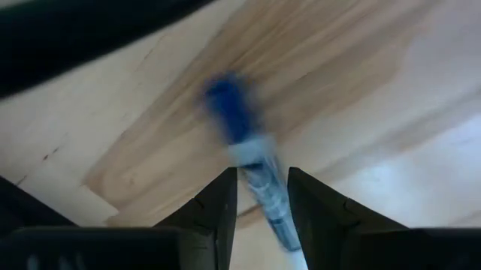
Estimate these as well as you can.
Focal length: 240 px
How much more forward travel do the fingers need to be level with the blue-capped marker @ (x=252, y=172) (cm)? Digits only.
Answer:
0.8
